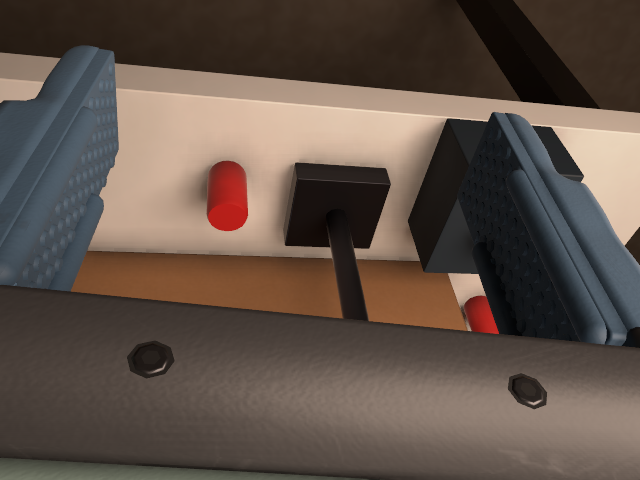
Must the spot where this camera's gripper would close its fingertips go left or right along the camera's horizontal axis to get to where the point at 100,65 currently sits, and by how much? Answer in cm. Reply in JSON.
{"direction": "left", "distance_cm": 4.5}

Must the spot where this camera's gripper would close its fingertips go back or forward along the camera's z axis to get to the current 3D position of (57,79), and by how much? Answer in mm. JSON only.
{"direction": "back", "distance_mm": 32}

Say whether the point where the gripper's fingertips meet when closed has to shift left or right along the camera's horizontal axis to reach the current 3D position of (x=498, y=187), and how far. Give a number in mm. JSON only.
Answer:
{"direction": "right", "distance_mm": 48}

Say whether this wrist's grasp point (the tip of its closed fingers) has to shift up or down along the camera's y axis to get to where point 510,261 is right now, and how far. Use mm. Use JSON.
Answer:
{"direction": "down", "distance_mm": 34}

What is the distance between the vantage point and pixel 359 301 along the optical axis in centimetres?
58.1

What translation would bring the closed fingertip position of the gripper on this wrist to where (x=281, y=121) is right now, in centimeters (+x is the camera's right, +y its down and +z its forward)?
(-3.7, -9.8, 46.2)

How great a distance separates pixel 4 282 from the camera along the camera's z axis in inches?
3.19

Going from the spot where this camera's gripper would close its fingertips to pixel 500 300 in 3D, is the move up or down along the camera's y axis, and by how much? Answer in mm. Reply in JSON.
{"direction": "down", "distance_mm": 43}

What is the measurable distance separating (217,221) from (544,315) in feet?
1.71

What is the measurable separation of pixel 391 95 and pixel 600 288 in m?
0.57

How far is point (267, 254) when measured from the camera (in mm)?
761

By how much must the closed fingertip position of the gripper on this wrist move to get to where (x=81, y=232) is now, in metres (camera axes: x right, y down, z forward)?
(-0.045, 0.027, -0.031)

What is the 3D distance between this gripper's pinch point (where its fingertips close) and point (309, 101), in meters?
0.47

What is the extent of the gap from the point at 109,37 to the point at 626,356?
1389 millimetres

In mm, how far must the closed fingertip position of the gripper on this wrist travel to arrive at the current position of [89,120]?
56

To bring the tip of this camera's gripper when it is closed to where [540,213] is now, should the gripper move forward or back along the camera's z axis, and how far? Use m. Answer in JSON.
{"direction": "back", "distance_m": 0.034}

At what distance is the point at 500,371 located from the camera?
6.9cm

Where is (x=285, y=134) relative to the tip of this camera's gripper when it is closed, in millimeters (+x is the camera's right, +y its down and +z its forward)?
(-33, -87, 475)

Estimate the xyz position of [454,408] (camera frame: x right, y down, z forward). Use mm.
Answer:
(15, 19, 63)

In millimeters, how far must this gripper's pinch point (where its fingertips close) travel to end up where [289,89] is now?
487
